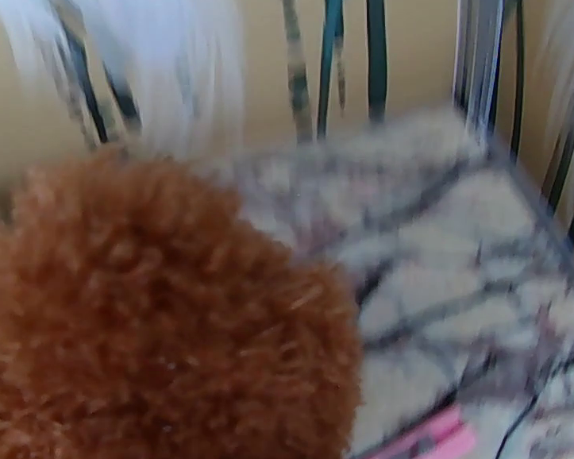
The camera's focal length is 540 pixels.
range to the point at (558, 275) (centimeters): 42
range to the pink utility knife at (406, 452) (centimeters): 34
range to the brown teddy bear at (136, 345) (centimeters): 8
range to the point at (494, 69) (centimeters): 54
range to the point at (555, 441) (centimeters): 33
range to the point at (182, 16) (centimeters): 43
